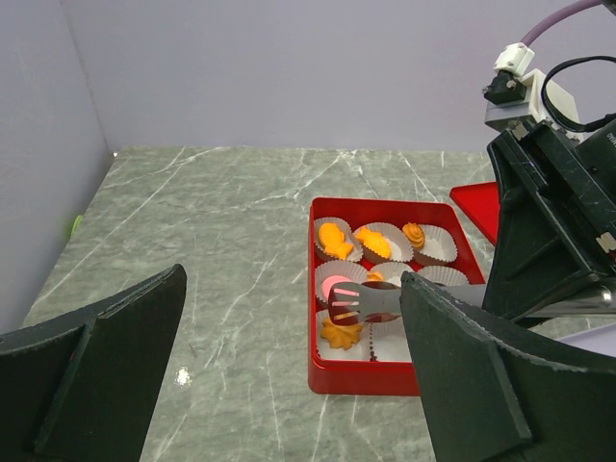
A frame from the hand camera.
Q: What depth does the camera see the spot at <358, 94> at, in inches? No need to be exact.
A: roughly 27 inches
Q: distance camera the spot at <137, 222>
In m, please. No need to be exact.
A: roughly 0.56 metres
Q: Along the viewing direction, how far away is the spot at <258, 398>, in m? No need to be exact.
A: roughly 0.38 metres
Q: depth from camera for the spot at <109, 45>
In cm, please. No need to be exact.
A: roughly 60 centimetres
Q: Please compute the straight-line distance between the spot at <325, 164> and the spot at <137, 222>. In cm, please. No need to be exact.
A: roughly 34 centimetres
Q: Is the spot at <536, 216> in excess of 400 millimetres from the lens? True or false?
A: false
